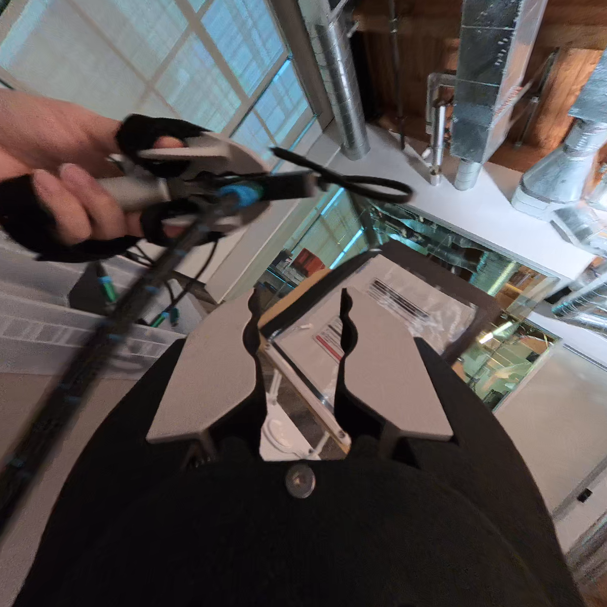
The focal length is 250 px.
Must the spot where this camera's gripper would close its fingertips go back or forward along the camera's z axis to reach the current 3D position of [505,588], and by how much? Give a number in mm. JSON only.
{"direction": "back", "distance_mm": 107}

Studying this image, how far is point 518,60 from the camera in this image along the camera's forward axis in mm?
1580

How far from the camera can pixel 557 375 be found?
301.6 centimetres

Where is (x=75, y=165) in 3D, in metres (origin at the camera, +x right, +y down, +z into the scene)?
(-0.134, -0.081, 0.150)

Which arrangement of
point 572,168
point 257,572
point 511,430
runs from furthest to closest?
1. point 511,430
2. point 572,168
3. point 257,572

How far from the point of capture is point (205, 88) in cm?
245.4

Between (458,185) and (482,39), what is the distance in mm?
1324

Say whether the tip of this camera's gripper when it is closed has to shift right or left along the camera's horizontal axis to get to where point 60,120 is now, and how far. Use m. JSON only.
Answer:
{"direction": "left", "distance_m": 0.141}

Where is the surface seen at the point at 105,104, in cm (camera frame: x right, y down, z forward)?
(-160.8, -161.3, 206.4)

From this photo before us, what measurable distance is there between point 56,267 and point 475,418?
550mm

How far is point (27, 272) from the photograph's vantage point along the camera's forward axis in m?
0.38

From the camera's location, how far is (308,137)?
3.43m

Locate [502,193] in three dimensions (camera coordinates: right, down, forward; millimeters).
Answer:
(1969, -1093, 2520)

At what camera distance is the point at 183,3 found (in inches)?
79.98

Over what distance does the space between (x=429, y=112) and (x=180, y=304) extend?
296.4cm

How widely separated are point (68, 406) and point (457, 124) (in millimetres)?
2799

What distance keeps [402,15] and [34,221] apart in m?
3.12

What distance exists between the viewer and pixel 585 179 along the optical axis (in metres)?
1.89

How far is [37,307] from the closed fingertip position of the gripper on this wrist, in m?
0.27

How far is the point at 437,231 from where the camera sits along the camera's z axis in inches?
139.77

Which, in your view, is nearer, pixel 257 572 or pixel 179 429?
pixel 257 572

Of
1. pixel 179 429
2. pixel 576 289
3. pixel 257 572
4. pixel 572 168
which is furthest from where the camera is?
pixel 576 289

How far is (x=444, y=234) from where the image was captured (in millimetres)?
3462

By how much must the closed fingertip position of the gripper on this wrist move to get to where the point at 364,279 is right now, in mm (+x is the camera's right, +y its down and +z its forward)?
(125, -42, 375)

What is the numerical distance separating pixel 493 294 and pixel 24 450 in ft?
17.59

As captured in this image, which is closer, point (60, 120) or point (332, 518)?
point (332, 518)

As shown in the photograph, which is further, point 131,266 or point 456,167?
point 456,167
